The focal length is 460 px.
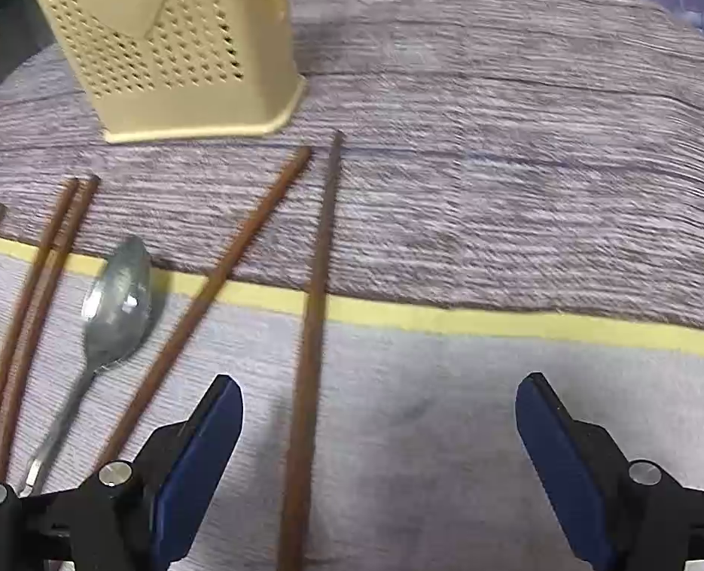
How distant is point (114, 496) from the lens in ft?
0.225

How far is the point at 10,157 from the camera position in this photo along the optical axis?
28.9cm

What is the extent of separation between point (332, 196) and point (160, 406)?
0.116m

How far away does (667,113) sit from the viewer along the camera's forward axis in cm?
20.9

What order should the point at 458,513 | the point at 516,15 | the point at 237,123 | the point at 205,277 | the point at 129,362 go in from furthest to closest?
the point at 516,15 > the point at 237,123 > the point at 205,277 > the point at 129,362 > the point at 458,513

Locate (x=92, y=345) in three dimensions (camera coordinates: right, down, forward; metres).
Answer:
(-0.105, 0.025, 0.166)

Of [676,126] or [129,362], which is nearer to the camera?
[129,362]

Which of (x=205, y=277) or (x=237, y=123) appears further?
(x=237, y=123)

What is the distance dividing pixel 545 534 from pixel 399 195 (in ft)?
0.483

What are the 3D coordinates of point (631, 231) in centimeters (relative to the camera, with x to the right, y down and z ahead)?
(11.7, -2.2, 16.8)

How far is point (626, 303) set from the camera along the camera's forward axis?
5.90 inches

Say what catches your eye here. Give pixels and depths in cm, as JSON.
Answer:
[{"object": "spoon", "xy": [117, 309], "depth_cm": 16.5}]

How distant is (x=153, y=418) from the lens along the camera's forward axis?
152mm

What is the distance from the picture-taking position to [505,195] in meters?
0.192

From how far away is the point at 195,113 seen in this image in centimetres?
23.9

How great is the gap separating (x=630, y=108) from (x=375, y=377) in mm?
209

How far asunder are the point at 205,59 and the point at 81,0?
81 mm

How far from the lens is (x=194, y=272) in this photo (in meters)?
0.191
